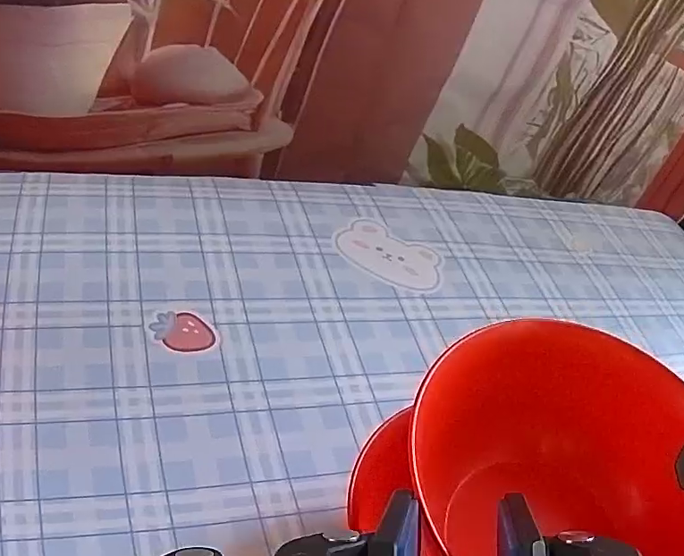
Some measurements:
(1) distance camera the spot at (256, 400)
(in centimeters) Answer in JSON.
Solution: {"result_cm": 27.2}
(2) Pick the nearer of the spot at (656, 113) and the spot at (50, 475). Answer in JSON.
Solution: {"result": "spot at (50, 475)"}
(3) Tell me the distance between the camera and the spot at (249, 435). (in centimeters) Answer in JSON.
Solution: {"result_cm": 25.8}
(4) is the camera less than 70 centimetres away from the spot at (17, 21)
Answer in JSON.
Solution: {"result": true}
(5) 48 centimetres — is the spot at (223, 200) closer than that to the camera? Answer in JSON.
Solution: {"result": true}
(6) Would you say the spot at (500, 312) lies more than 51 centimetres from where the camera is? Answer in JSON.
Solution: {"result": false}
